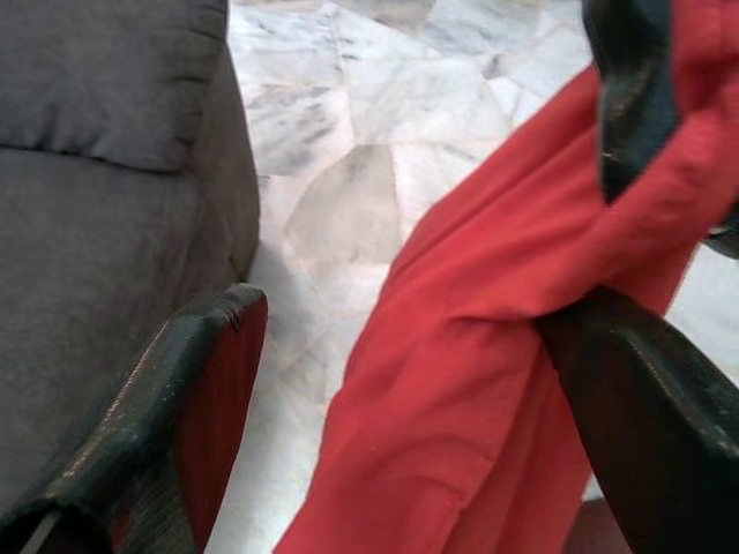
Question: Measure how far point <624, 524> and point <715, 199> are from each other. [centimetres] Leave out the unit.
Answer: 5.0

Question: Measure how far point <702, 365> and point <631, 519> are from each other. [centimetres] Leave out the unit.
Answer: 2.6

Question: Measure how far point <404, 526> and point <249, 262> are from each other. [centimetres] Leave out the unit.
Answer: 88.8

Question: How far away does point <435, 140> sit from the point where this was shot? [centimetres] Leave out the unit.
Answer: 112.5

